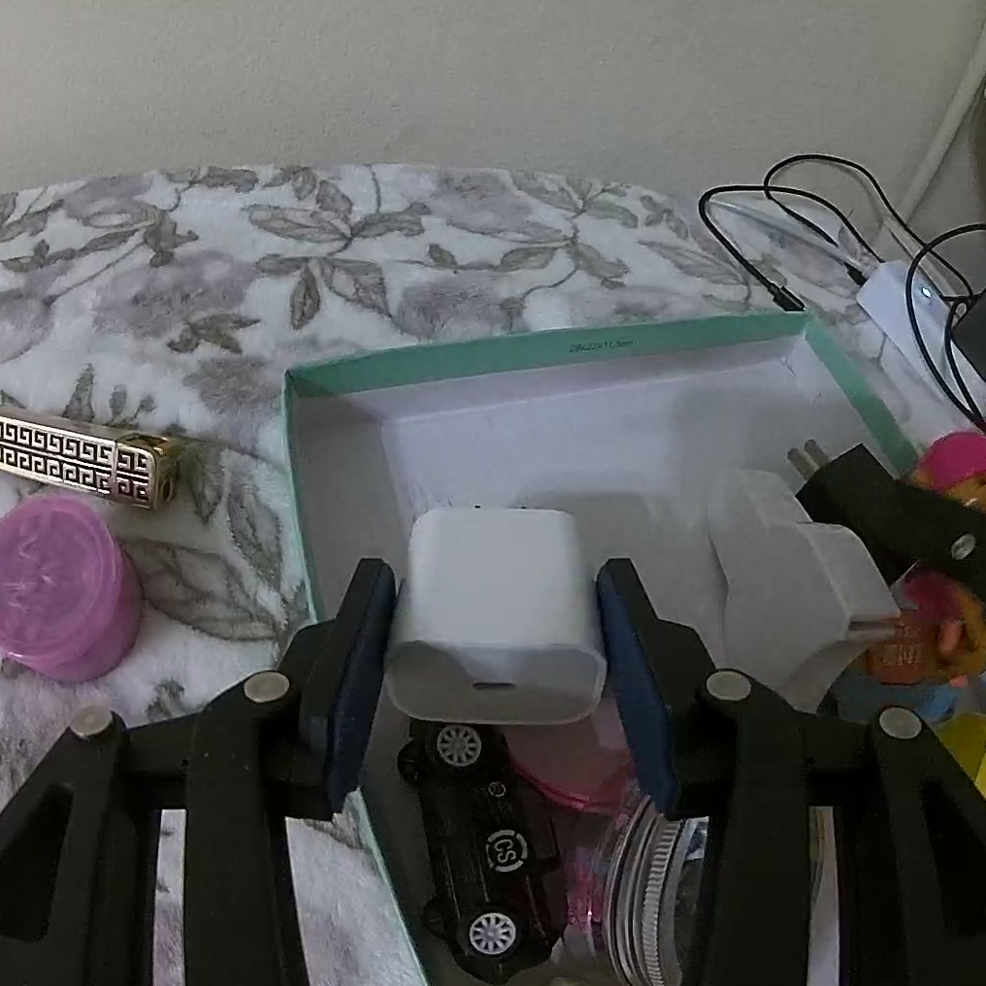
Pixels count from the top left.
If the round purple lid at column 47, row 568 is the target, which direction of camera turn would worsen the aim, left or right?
right

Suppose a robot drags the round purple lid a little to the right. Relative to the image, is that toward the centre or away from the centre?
toward the centre

